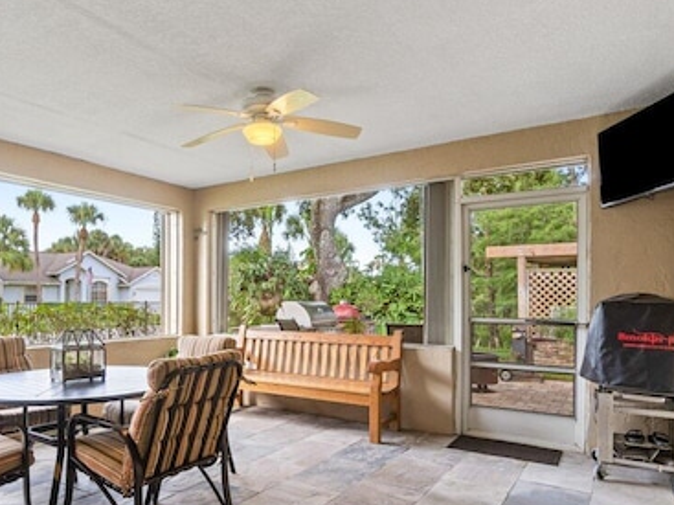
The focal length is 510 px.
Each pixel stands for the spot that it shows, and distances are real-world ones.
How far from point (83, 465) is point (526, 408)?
11.7 feet

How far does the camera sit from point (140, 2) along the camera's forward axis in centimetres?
232

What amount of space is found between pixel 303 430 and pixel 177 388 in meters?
2.64

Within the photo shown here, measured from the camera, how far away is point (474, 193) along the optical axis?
4730 millimetres

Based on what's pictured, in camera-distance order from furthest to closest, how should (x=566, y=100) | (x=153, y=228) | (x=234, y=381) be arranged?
(x=153, y=228) > (x=566, y=100) > (x=234, y=381)

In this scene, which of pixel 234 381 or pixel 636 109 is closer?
pixel 234 381

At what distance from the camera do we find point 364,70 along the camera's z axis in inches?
126

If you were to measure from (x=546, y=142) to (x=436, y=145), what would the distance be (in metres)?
0.87

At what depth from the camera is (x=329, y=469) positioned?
135 inches

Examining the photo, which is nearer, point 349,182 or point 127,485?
point 127,485

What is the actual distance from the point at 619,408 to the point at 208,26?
341cm

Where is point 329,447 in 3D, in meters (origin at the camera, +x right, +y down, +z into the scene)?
(-0.07, 1.57, 3.96)

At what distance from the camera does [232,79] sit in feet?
10.4

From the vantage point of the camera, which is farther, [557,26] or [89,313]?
[89,313]

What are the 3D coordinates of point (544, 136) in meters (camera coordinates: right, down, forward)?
(1.57, -0.87, 4.40)

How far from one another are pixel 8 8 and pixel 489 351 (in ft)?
13.7

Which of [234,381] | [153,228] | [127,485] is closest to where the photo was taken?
[127,485]

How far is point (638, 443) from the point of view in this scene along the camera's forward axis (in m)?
3.66

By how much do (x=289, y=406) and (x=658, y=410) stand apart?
10.3 ft

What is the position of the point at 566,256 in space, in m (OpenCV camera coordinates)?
(1.78, 0.06, 4.40)

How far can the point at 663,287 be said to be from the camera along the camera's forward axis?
3977 millimetres

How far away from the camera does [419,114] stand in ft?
13.2

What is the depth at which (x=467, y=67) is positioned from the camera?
3.25 metres
